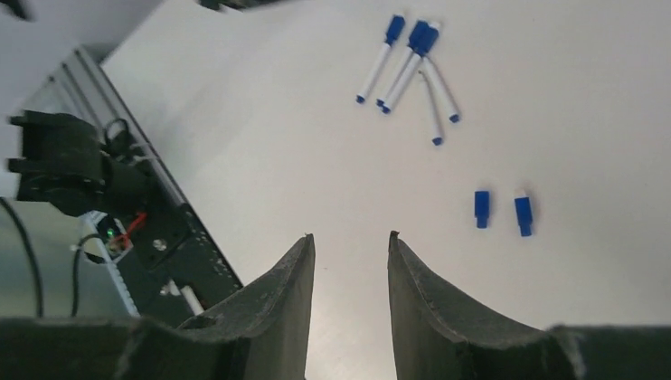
Q1. What depth does the camera see the point at (x=417, y=273) at? Reply in plain English.
A1. Looking through the camera, the point at (x=417, y=273) is about 0.102 metres away.

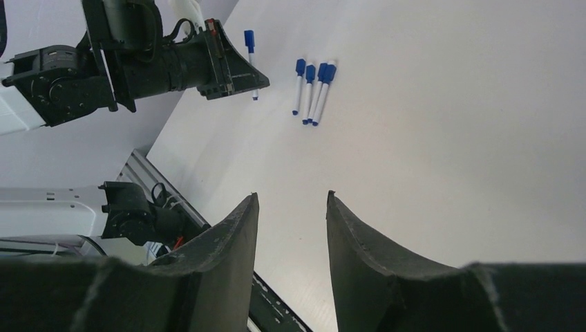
Q2. What depth does the camera see the point at (x=231, y=68) at? Reply in plain English.
A2. Looking through the camera, the point at (x=231, y=68) is about 0.419 metres away.

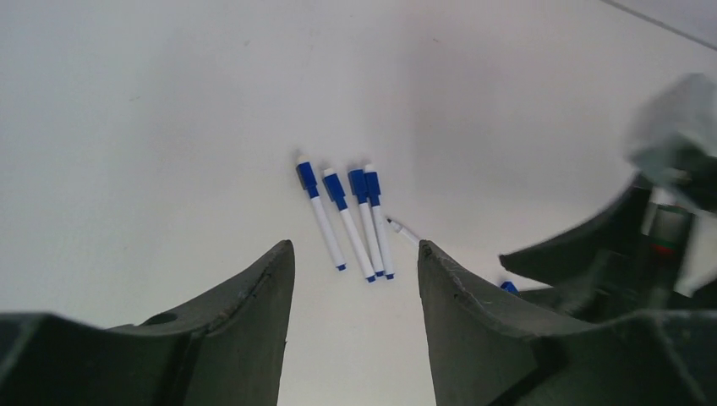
Q3. What depth does the camera see the point at (x=177, y=17) at? Reply in plain English.
A3. Looking through the camera, the point at (x=177, y=17) is about 0.336 metres away.

